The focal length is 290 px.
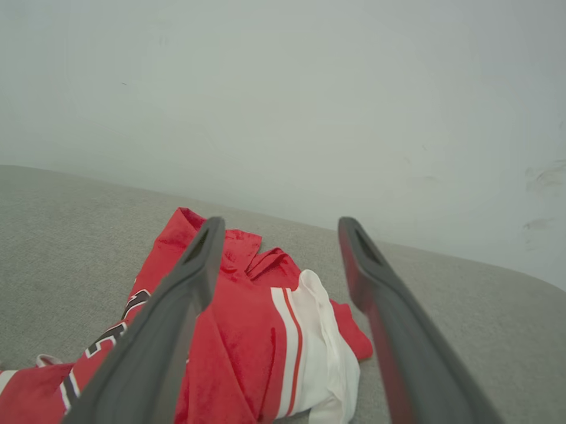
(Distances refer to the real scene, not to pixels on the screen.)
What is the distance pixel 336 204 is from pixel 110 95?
1.823 feet

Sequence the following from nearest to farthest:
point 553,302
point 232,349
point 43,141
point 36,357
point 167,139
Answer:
point 232,349, point 36,357, point 553,302, point 167,139, point 43,141

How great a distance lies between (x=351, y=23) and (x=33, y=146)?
0.85 metres

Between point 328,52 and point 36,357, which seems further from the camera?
point 328,52

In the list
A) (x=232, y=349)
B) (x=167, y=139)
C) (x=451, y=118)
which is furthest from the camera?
(x=167, y=139)

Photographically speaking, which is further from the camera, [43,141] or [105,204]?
[43,141]

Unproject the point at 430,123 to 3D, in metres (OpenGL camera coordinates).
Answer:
(0.257, 0.155, -0.500)

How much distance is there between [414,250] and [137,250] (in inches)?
15.08

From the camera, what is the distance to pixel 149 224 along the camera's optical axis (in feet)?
1.29

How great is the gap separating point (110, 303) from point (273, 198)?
413 mm

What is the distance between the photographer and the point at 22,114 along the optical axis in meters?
0.71

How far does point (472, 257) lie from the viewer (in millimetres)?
577

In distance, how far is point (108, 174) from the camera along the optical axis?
2.362 feet

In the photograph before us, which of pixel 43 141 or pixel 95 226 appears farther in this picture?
pixel 43 141

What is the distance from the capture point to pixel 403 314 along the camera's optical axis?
0.07m

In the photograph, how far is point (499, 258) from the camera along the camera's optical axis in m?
0.56

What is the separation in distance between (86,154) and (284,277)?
678 mm

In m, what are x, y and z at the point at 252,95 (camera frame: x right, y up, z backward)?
(-0.059, 0.227, -0.554)

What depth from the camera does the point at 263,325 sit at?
7.94 inches

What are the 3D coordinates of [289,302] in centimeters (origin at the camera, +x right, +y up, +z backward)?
(0.5, -7.5, -23.8)

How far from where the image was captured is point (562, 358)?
10.80 inches

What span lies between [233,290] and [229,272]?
0.06 metres

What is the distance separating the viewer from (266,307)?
222 mm
